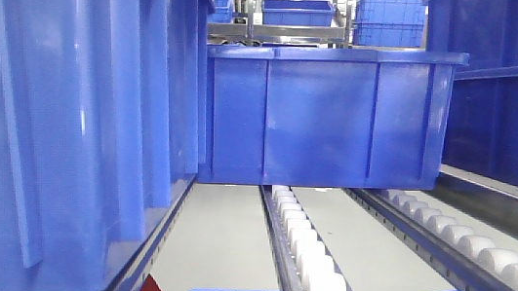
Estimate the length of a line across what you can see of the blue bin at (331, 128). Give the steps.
Physical span ≈ 17.5 cm
Edge pixels: (330, 186), (334, 50)
Span in pixels = √((334 − 330)² + (186 − 50)²) = 136 px
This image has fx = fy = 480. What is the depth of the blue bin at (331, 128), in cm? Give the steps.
Distance = focal length × physical span ÷ span in pixels = 480 × 17.5 ÷ 136 = 61.8 cm
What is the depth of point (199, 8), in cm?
45.8
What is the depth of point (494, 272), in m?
0.38
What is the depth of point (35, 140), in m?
0.20
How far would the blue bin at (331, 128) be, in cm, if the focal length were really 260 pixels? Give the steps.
Distance = focal length × physical span ÷ span in pixels = 260 × 17.5 ÷ 136 = 33.5 cm
